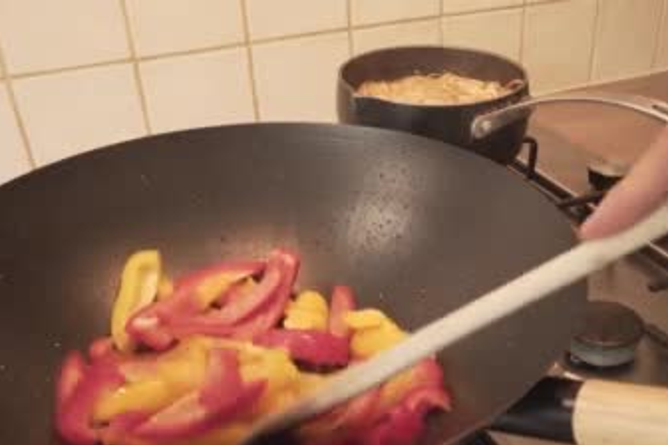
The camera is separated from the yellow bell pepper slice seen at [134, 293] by 0.481 meters.
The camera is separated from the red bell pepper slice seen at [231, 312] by 0.488 meters.
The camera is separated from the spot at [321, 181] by 0.529 meters.
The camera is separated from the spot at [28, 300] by 0.465 meters.
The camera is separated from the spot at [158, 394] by 0.437 meters.
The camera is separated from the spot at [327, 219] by 0.532 meters.
